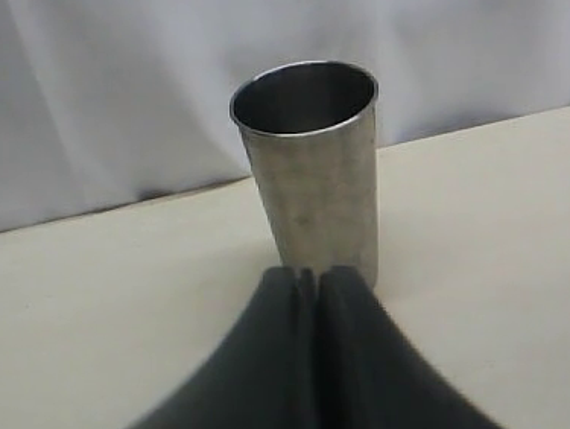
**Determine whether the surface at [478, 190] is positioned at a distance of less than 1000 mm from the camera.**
yes

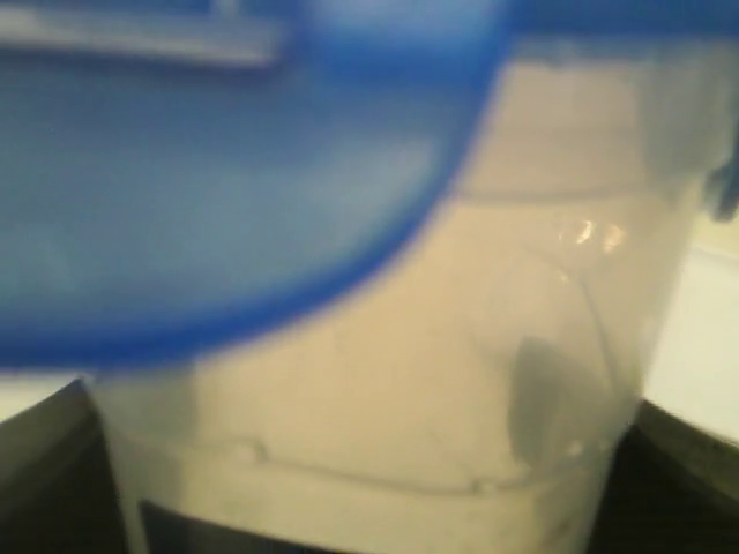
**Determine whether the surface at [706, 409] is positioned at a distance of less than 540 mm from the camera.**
yes

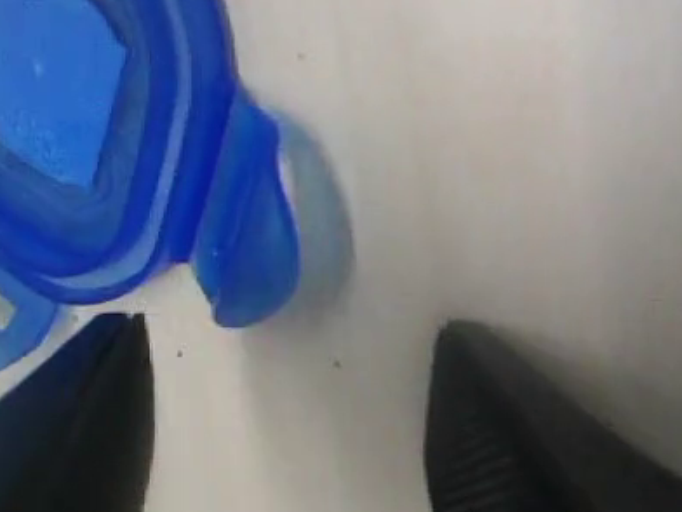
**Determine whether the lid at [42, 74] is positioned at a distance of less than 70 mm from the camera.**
no

